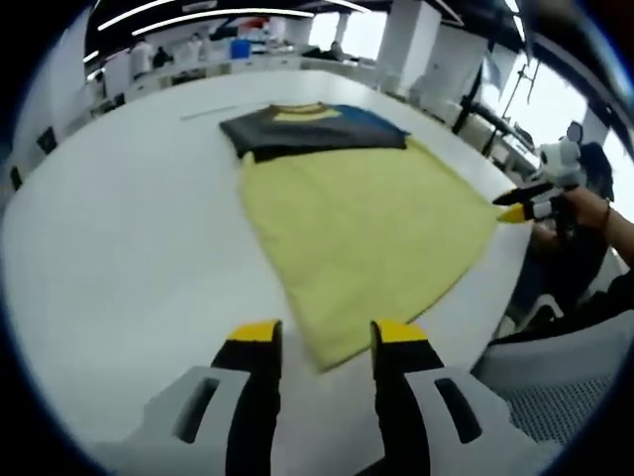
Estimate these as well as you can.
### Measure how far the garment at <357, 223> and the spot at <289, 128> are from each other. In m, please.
approximately 0.208 metres

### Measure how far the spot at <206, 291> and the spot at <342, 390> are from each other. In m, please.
approximately 0.114 metres

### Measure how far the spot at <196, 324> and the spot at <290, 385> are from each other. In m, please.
approximately 0.073 metres

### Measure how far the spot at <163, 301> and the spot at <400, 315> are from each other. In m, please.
approximately 0.178 metres

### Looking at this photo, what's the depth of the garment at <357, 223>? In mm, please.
approximately 196 millimetres

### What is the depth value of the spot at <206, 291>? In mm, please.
approximately 131 millimetres

